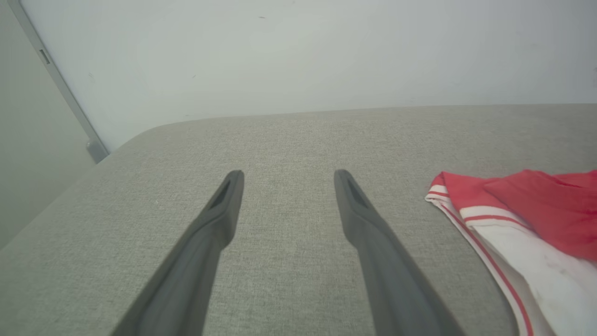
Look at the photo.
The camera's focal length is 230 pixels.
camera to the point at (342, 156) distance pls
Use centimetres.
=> Approximately 29.5 cm.
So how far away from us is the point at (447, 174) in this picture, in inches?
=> I'd estimate 8.9 in.
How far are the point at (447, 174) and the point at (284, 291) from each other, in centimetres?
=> Somewhere around 18.8 cm.
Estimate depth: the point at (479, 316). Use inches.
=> Approximately 5.8 in.
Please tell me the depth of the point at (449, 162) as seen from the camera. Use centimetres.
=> It's about 26.6 cm away.
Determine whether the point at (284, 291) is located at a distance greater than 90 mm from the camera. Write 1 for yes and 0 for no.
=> 1
